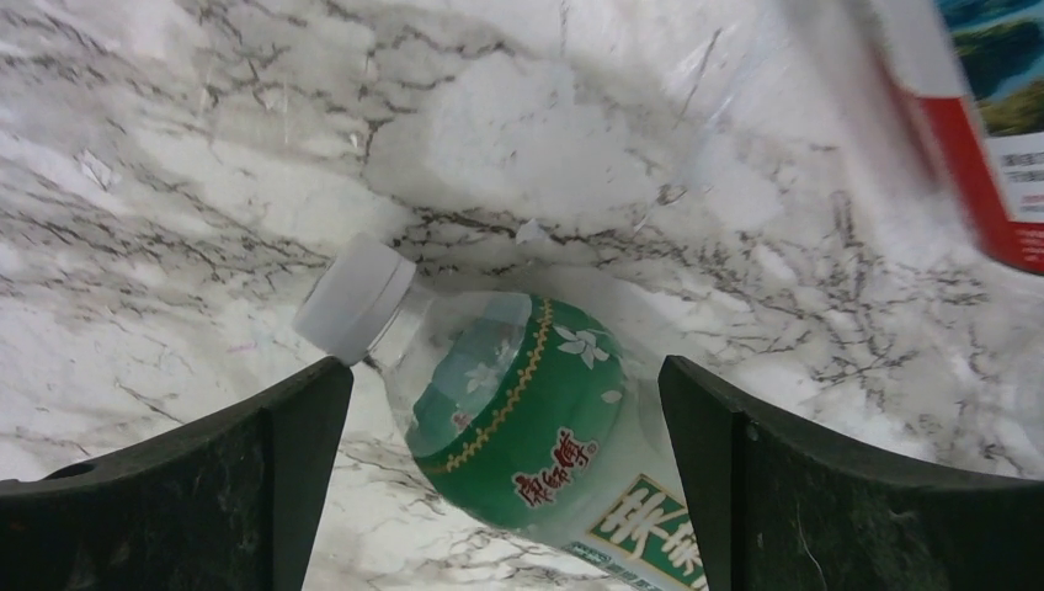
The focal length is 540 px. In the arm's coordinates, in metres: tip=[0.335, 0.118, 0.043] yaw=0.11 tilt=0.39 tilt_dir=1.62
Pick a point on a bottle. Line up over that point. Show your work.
Bottle: pixel (527, 413)
Where the gripper would land: (501, 364)
Error right in the picture ≈ 0.006 m
Error up in the picture ≈ 0.007 m (measured parallel to the ground, though from here the point appears below the landing spot)
Picture right, in the arm's axes = (cos(yaw), sin(yaw)) = (cos(0.11), sin(0.11)) = (0.994, 0.110)
Picture up, in the arm's axes = (-sin(yaw), cos(yaw)) = (-0.110, 0.994)
Move = error right · picture right + error up · picture up = 0.006 · (0.994, 0.110) + 0.007 · (-0.110, 0.994) = (0.005, 0.008) m
New position = tip + move = (0.335, 0.118) + (0.005, 0.008) = (0.340, 0.126) m
Distance to move = √(0.005² + 0.008²) = 0.009 m
Lined up before the move (within 0.02 m)? 0.009 < 0.02, so yes
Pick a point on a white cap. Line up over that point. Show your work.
White cap: pixel (353, 301)
Where the gripper would land: (501, 364)
Error right in the picture ≈ -0.036 m
Error up in the picture ≈ 0.024 m
Picture right, in the arm's axes = (cos(yaw), sin(yaw)) = (cos(0.11), sin(0.11)) = (0.994, 0.110)
Picture up, in the arm's axes = (-sin(yaw), cos(yaw)) = (-0.110, 0.994)
Move = error right · picture right + error up · picture up = -0.036 · (0.994, 0.110) + 0.024 · (-0.110, 0.994) = (-0.038, 0.020) m
New position = tip + move = (0.335, 0.118) + (-0.038, 0.020) = (0.297, 0.138) m
Distance to move = √((-0.038)² + 0.020²) = 0.043 m
Lined up before the move (within 0.02 m)? 0.043 ≥ 0.02, so no
